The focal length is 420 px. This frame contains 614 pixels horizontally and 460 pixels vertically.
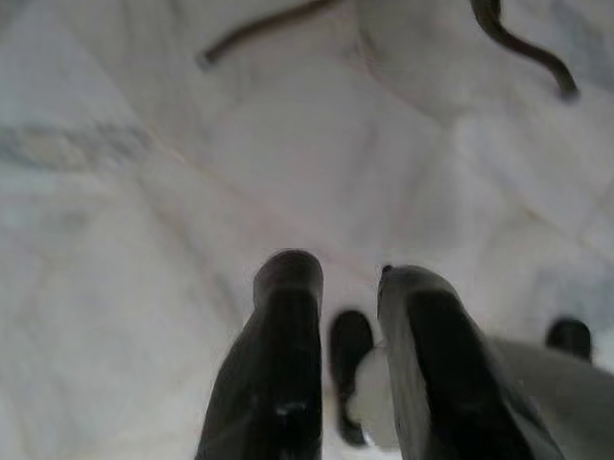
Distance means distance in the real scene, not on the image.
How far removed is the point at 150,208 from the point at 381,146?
1.266ft

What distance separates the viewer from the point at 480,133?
71.1 cm

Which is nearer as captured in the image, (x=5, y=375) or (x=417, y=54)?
(x=5, y=375)

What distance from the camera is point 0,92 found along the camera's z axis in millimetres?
768

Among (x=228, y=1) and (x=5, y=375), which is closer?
(x=5, y=375)

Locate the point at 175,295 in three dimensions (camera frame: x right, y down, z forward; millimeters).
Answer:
(-205, 103, 666)

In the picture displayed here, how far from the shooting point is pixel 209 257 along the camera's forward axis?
2.202ft

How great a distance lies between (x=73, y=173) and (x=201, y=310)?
30.4 cm

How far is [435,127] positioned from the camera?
71.5 centimetres

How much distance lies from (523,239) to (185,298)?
54.7 centimetres

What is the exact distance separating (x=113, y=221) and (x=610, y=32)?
943mm

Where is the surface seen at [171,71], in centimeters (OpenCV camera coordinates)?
(-23.1, -27.1, 72.8)

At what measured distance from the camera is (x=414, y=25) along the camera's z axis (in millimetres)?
789

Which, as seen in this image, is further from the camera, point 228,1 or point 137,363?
point 228,1

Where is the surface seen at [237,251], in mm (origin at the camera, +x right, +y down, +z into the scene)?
(-110, 34, 673)

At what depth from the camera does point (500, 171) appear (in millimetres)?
696

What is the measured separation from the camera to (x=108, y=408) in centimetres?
65.0

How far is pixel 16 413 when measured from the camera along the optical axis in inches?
25.48

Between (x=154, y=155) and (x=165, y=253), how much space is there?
0.16 m

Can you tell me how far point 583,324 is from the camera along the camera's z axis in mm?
658

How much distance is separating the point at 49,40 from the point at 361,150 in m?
0.62
